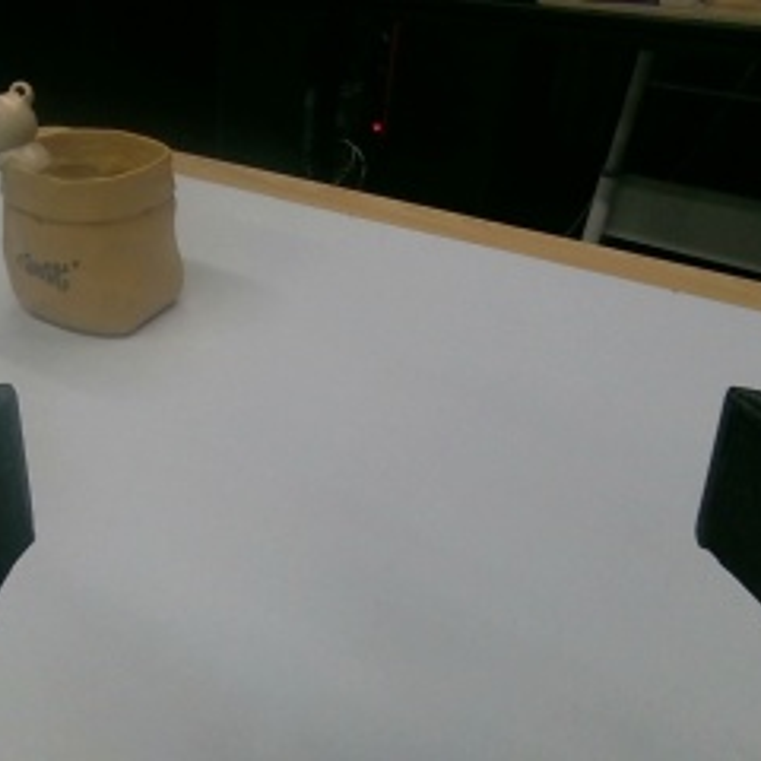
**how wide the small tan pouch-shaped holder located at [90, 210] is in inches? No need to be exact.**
3

